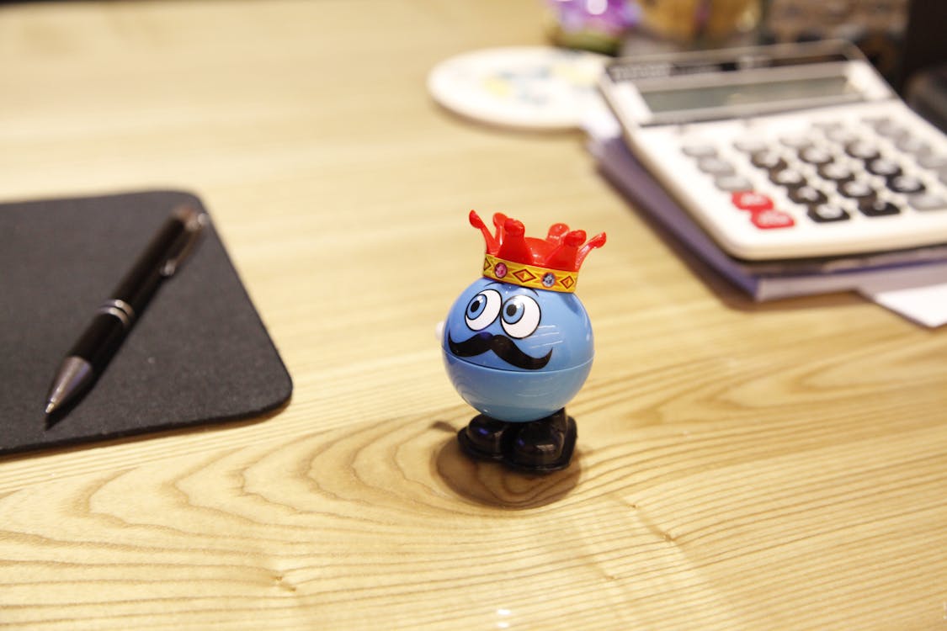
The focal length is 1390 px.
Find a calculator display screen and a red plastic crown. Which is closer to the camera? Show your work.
Calculator display screen: pixel (747, 93), depth ≈ 67.4 cm
Red plastic crown: pixel (534, 253), depth ≈ 43.9 cm
Depths: 43.9 < 67.4
Closer to the camera: red plastic crown
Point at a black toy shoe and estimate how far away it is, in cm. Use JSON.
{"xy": [543, 445], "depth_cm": 46.3}
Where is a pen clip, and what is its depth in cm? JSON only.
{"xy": [184, 237], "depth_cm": 59.2}
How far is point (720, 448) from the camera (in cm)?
48.6
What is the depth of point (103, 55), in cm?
83.6
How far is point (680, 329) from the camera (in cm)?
55.3
